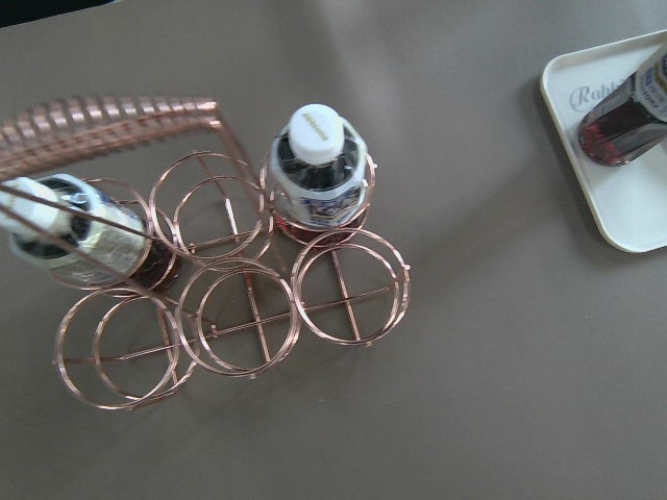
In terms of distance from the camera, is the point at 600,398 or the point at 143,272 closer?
the point at 143,272

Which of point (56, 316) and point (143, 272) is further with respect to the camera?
point (56, 316)

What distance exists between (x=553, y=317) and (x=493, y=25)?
1.054 ft

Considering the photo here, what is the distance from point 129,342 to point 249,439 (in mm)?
145

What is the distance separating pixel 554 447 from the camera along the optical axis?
1.461 feet

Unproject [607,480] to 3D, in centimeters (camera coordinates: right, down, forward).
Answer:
(24.9, 20.8, 44.0)

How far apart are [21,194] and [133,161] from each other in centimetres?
28.9

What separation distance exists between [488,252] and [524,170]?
9.7 centimetres

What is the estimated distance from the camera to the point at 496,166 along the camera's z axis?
0.500 m

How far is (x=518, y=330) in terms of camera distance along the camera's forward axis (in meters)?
0.466

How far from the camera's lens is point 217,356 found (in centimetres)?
45.7

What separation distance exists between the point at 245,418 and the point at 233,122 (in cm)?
29.4

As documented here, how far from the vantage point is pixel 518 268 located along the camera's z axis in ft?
1.571

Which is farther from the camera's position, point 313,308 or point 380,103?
point 380,103

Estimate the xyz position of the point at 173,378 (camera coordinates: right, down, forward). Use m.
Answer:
(-0.149, 0.117, 0.451)

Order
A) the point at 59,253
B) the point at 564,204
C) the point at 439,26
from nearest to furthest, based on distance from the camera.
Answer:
the point at 59,253 < the point at 564,204 < the point at 439,26

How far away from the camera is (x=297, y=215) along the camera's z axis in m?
0.348

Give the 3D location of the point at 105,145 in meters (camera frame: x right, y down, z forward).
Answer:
(-0.074, -0.035, 0.158)

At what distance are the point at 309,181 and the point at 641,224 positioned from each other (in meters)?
0.378

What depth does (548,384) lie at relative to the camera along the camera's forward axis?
17.97 inches

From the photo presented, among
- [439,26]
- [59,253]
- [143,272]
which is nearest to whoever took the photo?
[59,253]

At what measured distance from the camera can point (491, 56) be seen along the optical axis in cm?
52.5

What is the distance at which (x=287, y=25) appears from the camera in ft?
1.731
